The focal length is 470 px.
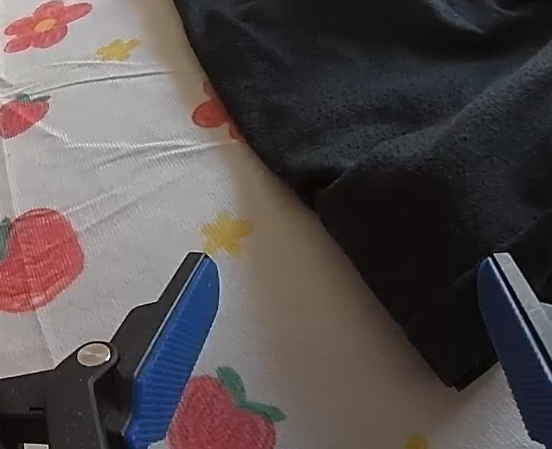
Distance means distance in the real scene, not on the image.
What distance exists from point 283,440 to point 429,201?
0.09 metres

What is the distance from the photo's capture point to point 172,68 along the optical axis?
23.6 centimetres

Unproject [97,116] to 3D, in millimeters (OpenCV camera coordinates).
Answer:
(-89, -50, 217)

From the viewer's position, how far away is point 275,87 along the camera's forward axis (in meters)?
0.21

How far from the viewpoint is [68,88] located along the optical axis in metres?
0.23

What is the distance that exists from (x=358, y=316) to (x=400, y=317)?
15mm

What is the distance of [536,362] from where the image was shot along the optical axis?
0.07 metres

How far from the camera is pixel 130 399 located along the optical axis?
0.08 meters

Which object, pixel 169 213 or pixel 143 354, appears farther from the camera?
pixel 169 213

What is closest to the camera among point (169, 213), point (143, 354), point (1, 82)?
point (143, 354)

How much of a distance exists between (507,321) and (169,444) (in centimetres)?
10.3

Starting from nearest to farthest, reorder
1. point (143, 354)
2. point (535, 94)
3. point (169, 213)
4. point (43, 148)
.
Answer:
point (143, 354) < point (535, 94) < point (169, 213) < point (43, 148)

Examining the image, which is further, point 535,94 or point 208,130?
point 208,130

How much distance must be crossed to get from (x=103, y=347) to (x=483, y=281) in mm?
86

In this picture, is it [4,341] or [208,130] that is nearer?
[4,341]

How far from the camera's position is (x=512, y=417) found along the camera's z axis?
0.13 metres

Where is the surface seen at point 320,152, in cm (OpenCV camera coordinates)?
(1.7, -2.8, 18.0)

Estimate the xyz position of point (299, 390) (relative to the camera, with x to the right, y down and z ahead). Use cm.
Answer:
(0.6, 5.2, 14.0)

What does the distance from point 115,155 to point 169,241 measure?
55mm

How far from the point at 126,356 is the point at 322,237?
0.10 meters

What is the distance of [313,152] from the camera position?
182 mm

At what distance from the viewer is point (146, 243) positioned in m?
0.17

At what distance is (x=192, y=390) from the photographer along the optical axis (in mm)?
142
